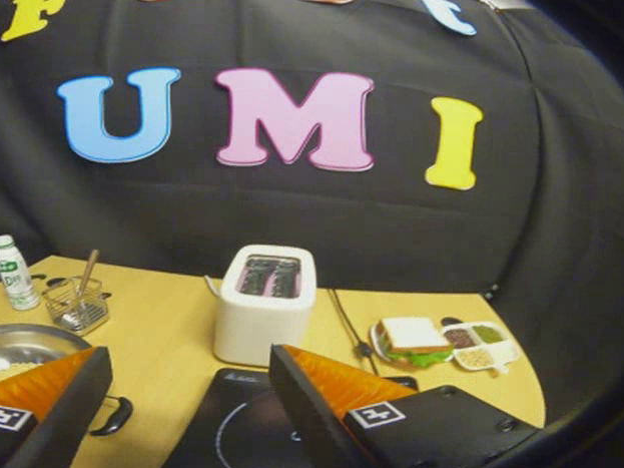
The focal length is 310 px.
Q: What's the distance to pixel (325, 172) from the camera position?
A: roughly 27.2 in
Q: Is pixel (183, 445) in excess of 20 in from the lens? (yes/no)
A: no
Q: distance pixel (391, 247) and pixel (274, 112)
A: roughly 18.2 in
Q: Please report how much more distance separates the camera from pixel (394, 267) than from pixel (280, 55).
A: roughly 8.6 in
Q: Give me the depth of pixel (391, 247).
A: roughly 30.5 in
